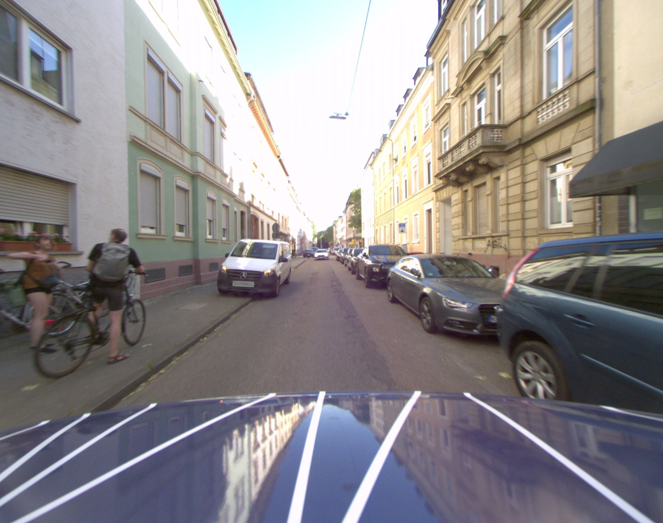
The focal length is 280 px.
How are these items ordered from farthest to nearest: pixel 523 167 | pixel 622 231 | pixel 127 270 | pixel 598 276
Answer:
1. pixel 523 167
2. pixel 622 231
3. pixel 127 270
4. pixel 598 276

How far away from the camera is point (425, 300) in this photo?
5.20 m

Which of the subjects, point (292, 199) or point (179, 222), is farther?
point (292, 199)

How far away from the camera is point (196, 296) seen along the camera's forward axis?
364 inches

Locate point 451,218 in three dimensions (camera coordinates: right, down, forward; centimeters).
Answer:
(659, -239, 1574)

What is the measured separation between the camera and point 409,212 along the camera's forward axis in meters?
21.3

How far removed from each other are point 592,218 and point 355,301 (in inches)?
243

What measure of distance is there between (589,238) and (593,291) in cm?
639

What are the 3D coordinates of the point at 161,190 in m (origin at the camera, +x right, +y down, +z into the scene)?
(-5.38, -2.22, 8.59)

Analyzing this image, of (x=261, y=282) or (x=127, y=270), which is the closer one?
(x=127, y=270)

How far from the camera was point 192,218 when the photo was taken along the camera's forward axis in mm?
10717

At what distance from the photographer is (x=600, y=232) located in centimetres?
660

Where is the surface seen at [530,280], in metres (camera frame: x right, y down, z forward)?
(2.05, 0.19, 3.00)

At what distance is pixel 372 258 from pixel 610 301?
30.0 feet

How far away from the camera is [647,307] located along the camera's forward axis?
1.94m

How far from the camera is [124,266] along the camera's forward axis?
145 inches

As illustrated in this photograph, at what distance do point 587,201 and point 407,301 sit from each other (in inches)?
167

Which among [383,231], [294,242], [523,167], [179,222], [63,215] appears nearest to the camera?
[63,215]

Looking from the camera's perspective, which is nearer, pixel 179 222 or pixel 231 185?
pixel 179 222

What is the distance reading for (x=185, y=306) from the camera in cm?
763

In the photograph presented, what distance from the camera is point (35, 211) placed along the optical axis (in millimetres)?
4953

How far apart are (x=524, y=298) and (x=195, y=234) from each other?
10.8m

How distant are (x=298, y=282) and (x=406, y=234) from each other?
12.1 m
